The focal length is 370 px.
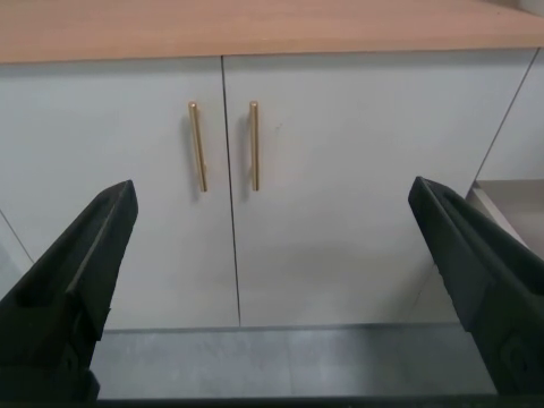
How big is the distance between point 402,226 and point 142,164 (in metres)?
0.479

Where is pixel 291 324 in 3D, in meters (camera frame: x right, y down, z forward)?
(0.049, 0.304, 0.924)

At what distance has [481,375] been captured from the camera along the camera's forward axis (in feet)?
3.145

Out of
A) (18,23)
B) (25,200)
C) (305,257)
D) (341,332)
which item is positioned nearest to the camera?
(18,23)

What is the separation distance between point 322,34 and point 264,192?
25.8cm

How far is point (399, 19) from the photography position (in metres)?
0.539

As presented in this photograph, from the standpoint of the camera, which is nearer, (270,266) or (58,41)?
(58,41)

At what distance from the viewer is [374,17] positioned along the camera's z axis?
0.549 meters

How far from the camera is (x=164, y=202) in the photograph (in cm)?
61.5

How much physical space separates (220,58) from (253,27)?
66 mm

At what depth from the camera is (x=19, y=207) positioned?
59.3cm

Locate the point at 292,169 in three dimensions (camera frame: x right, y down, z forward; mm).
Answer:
(33, -55, 593)

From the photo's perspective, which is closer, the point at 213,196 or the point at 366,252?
the point at 213,196

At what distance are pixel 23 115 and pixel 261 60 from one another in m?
0.335

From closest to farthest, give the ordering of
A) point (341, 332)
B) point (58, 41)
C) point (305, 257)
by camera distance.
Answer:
point (58, 41)
point (305, 257)
point (341, 332)

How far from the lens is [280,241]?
70.8 cm

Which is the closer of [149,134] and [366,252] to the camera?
[149,134]

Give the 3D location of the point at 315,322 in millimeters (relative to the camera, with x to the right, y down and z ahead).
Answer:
(108, 296, 923)

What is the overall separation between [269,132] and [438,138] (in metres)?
0.259

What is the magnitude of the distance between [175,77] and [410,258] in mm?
579

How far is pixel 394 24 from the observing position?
0.519 metres

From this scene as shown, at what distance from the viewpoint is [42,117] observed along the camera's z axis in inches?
19.31

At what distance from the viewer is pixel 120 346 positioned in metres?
0.982
